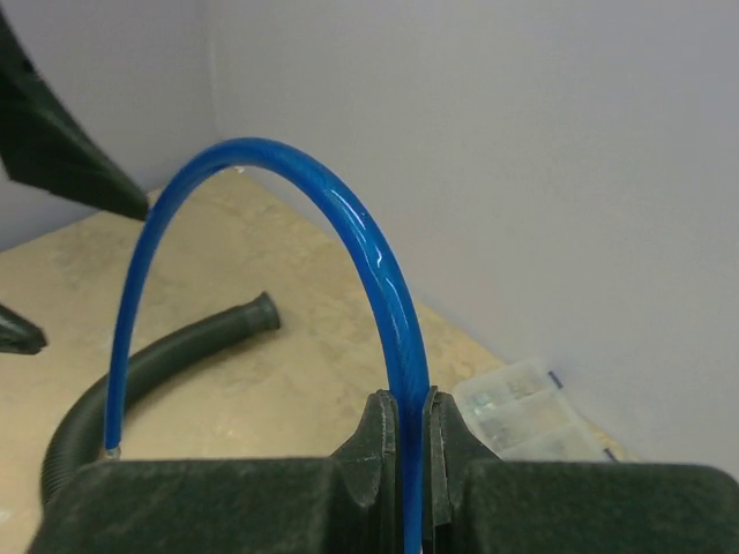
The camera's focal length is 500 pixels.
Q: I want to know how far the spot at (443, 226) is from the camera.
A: 66.9 centimetres from the camera.
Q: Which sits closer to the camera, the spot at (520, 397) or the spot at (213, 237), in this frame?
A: Pretty sure it's the spot at (520, 397).
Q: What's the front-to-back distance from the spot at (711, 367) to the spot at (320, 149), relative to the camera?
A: Just about 26.6 centimetres.
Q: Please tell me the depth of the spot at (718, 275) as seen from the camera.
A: The depth is 45.2 centimetres.
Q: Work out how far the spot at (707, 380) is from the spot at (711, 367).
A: Roughly 1.9 centimetres.
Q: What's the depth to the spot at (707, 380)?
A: I'd say 51.0 centimetres.
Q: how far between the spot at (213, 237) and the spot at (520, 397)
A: Estimated: 51.5 centimetres.
